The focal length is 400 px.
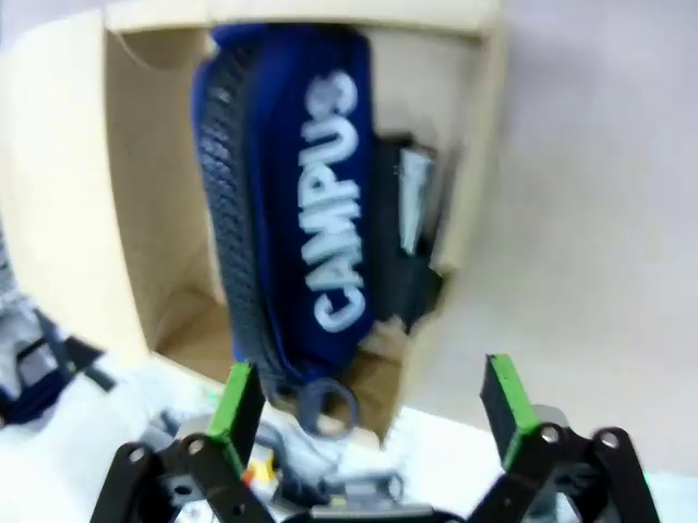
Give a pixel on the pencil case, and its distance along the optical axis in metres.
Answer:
(304, 197), 0.204 metres

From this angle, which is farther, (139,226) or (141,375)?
(141,375)

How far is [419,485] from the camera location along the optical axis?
0.594m

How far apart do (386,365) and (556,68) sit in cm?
22.4

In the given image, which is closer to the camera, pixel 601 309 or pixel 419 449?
pixel 601 309

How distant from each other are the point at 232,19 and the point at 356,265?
0.156 meters

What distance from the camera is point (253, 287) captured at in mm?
176

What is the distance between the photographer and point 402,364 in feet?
0.935

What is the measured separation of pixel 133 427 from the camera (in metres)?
0.416

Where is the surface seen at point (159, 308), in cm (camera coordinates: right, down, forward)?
(-13.6, 2.8, 26.3)

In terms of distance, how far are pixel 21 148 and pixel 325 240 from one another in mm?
249

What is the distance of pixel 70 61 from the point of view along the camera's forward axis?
0.163 meters

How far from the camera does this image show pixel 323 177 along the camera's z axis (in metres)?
0.206

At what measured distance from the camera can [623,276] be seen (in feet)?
0.661

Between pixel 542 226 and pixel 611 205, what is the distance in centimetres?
4.3

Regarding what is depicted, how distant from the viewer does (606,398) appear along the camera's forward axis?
0.796ft

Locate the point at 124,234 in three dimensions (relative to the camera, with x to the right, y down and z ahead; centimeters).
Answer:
(-13.7, -2.2, 21.5)

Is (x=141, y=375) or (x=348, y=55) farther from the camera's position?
(x=141, y=375)
